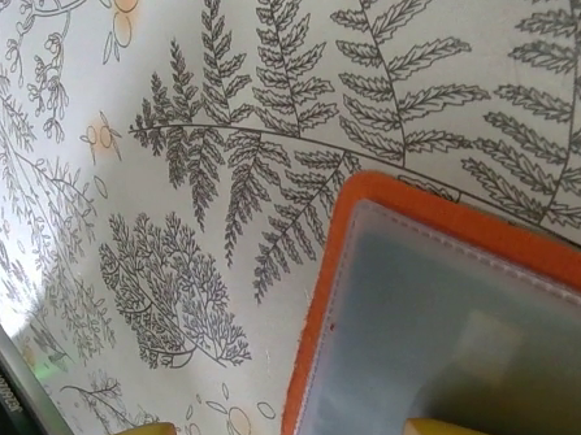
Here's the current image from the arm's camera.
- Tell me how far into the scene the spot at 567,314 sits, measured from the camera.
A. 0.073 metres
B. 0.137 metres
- A
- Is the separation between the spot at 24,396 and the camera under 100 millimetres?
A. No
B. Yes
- A
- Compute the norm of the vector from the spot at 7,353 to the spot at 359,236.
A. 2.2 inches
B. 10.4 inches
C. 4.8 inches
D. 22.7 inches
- B
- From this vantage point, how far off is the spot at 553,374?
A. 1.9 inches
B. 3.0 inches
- B
